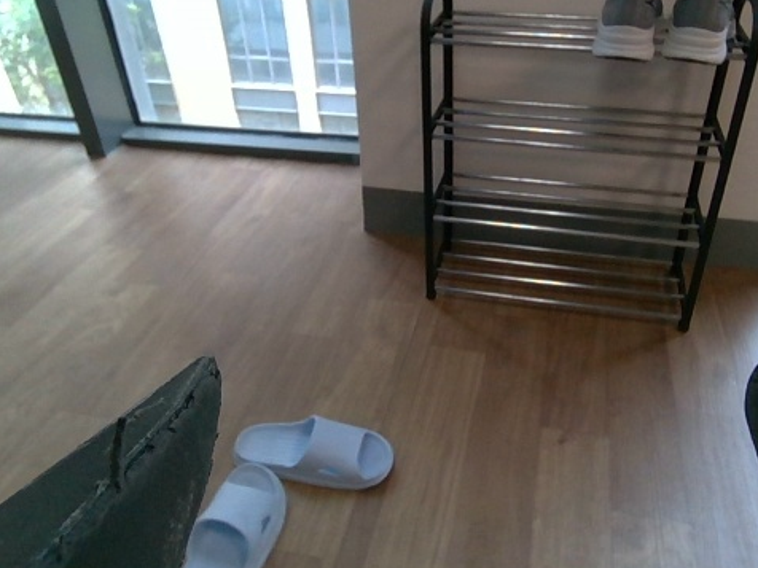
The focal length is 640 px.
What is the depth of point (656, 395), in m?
0.935
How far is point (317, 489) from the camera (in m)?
0.804
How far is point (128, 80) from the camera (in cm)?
172.9
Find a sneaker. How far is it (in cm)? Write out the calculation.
Location: (631, 10)
Opposite edges: (604, 5), (658, 16)
Size in pixels = sqrt((658 - 604)^2 + (16 - 5)^2) = 55 px
True size: about 6.8 cm
Distance = focal length * true size / size in pixels = 640 * 6.8 / 55 = 79.1 cm
